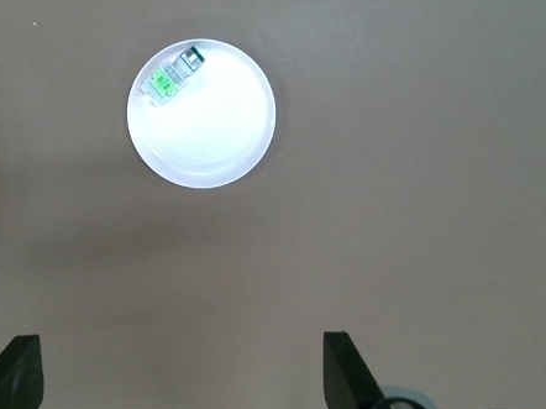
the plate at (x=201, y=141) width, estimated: 7 inches
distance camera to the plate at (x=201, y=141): 24 inches
